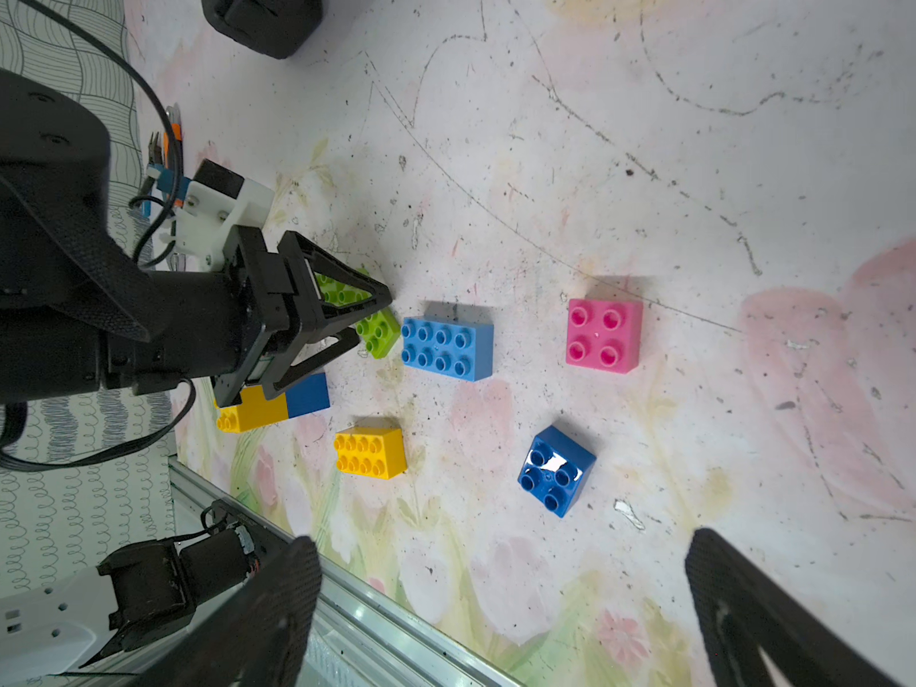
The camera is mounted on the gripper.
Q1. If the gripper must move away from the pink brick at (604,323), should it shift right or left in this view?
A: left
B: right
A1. A

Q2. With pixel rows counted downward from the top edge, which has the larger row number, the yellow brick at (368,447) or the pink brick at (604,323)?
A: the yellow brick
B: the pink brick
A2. A

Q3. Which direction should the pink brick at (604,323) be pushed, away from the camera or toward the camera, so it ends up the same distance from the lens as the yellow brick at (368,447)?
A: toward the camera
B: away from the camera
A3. B

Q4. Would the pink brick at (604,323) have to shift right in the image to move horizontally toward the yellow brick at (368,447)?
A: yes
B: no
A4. B

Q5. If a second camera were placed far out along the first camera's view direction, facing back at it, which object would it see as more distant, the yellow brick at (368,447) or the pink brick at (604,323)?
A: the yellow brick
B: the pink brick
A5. B

